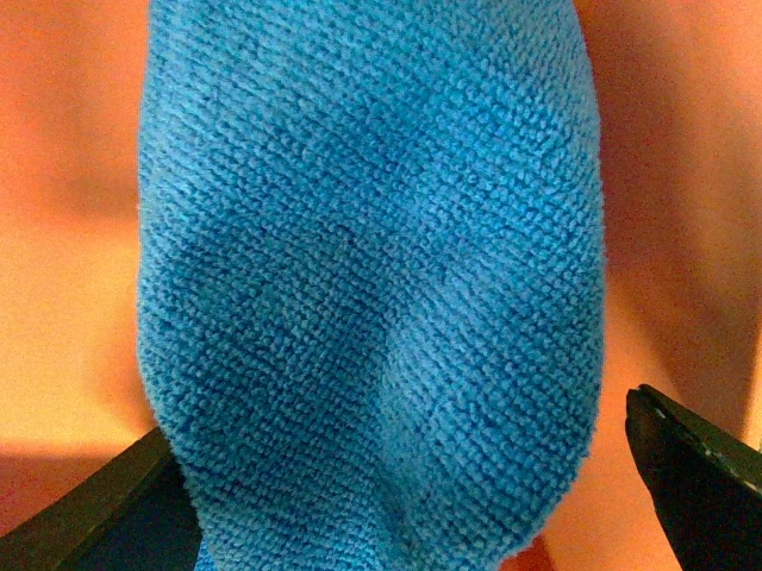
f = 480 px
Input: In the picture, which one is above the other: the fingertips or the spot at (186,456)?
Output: the fingertips
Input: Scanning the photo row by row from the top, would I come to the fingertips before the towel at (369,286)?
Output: no
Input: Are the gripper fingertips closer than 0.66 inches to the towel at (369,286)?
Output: no
